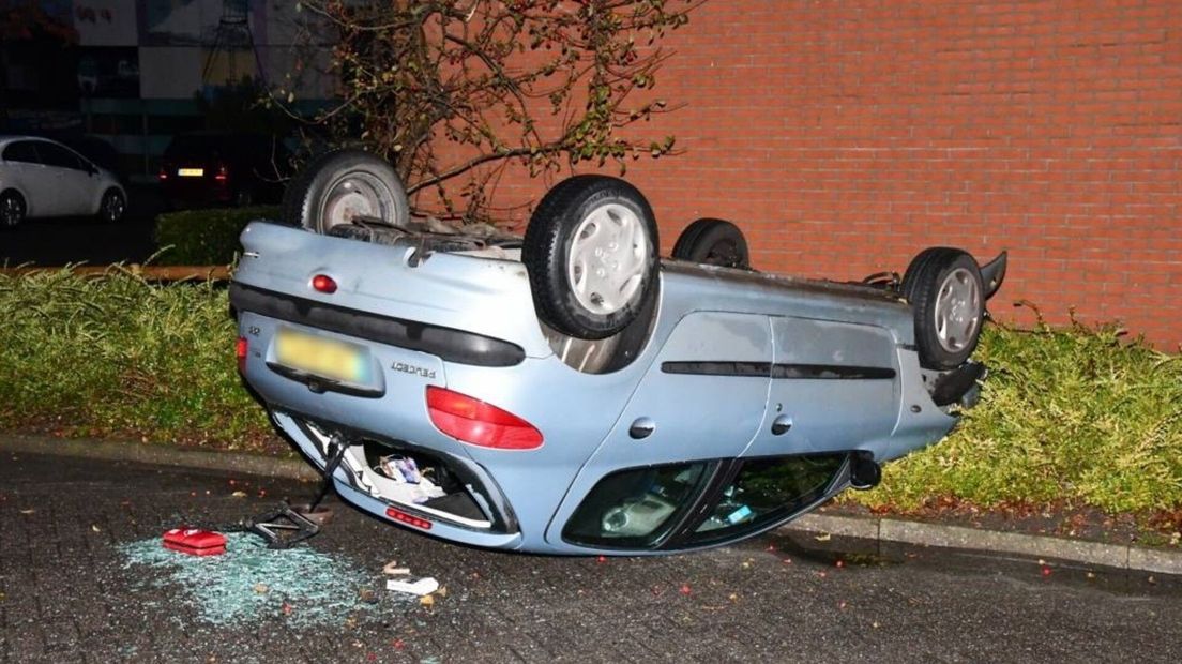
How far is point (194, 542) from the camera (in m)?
6.01
